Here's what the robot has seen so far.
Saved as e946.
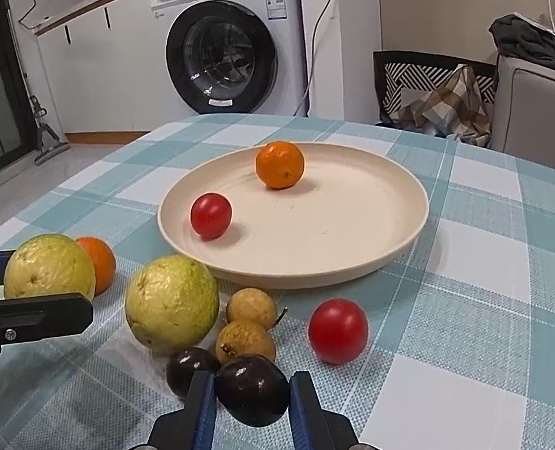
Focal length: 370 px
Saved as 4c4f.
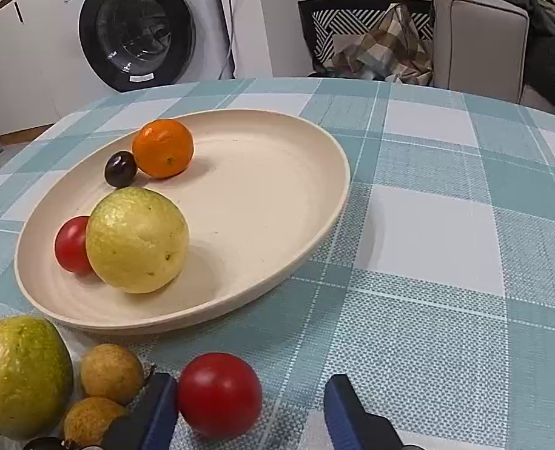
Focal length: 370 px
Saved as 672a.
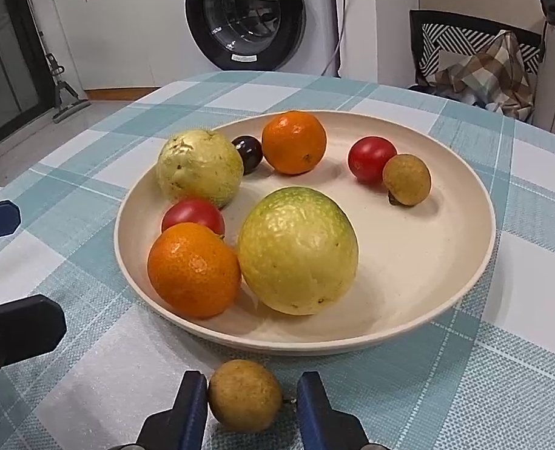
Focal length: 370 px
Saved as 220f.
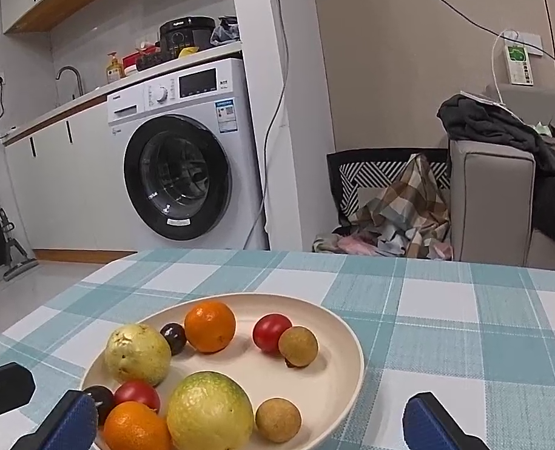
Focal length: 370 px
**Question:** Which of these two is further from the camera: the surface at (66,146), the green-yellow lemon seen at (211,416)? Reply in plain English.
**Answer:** It's the surface at (66,146).

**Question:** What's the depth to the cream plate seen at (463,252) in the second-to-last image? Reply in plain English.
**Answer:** Close to 163 mm.

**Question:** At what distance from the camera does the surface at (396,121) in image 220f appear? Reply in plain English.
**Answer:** Roughly 1528 mm.

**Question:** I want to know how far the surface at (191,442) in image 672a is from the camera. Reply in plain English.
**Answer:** Roughly 81 mm from the viewpoint.

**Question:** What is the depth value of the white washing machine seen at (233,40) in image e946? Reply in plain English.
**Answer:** 1458 mm or so.

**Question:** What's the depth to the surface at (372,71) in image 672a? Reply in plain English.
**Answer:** 1104 mm.

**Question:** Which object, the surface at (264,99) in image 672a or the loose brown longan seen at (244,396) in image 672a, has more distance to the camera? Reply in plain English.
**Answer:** The surface at (264,99) in image 672a sits farther back.

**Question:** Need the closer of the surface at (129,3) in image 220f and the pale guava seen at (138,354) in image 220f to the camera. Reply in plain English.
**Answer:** Closer: the pale guava seen at (138,354) in image 220f

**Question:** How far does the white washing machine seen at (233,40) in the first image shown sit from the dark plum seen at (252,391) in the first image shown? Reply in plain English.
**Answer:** Best guess: 1610 mm.

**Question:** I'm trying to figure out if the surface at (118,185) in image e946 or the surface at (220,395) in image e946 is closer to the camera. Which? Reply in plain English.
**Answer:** The surface at (220,395) in image e946 is closer to the camera.

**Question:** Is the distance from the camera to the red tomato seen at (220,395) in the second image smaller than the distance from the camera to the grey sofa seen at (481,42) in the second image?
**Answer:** yes

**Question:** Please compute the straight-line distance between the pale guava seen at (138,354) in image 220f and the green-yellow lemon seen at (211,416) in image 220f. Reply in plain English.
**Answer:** Approximately 86 mm.

